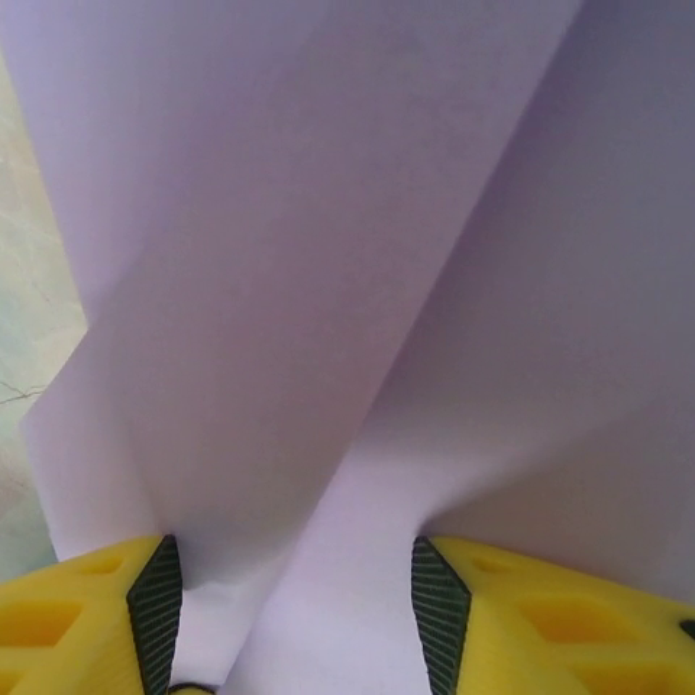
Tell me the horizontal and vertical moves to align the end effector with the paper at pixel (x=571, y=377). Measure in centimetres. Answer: 3.1 cm to the right; 4.1 cm up
